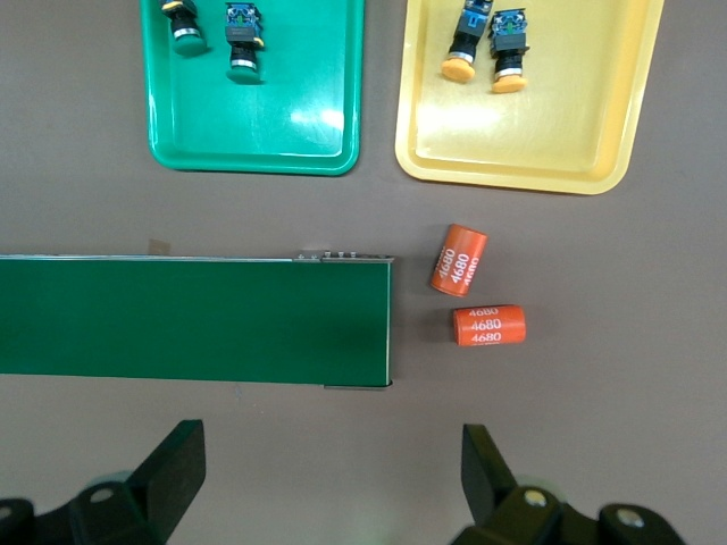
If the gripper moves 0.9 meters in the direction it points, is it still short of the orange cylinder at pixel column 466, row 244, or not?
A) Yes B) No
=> B
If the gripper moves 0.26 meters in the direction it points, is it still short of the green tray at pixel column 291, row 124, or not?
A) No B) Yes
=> B
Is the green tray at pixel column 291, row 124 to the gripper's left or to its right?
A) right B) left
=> B
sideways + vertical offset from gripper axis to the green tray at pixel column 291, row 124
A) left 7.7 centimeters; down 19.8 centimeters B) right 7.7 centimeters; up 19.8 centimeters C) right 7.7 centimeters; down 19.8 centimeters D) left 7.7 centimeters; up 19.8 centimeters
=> D
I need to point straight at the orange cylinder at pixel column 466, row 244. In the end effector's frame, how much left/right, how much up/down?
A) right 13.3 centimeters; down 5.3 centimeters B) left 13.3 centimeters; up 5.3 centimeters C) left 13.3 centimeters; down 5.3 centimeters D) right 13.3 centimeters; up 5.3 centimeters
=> D
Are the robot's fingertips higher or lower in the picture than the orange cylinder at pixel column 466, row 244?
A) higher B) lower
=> B
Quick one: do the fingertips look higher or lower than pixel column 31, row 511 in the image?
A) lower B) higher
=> B
